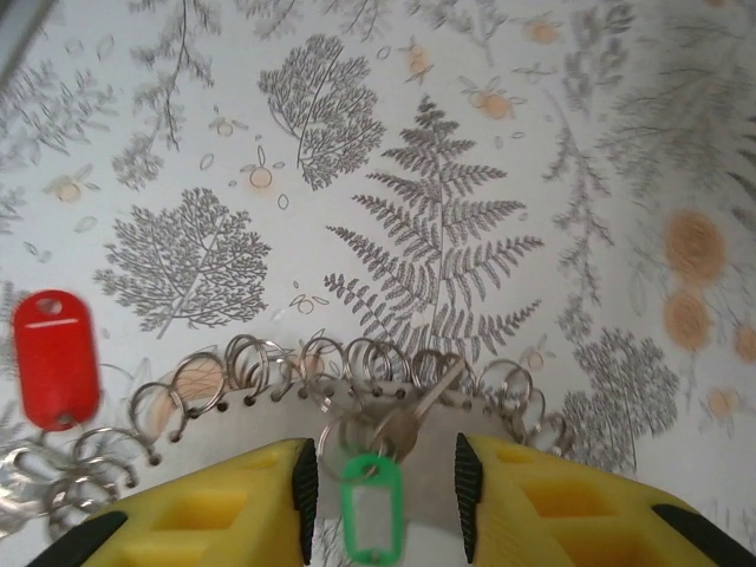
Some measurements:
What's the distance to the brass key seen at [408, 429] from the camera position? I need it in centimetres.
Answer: 18.3
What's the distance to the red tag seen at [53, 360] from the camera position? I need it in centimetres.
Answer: 15.9
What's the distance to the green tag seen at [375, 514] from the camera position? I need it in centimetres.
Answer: 17.4
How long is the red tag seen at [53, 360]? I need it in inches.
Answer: 2.0
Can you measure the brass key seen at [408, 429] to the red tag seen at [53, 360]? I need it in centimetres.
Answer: 13.1
